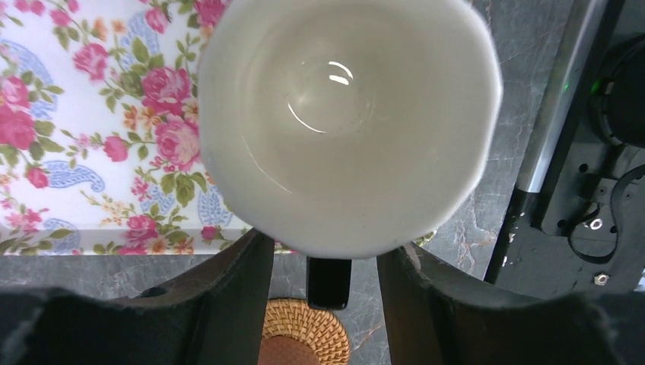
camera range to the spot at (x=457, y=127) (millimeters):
92
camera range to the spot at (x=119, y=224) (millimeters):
214
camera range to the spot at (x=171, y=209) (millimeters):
213
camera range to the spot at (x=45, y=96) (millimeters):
186
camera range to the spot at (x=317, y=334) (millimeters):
249
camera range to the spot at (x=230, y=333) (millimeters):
80
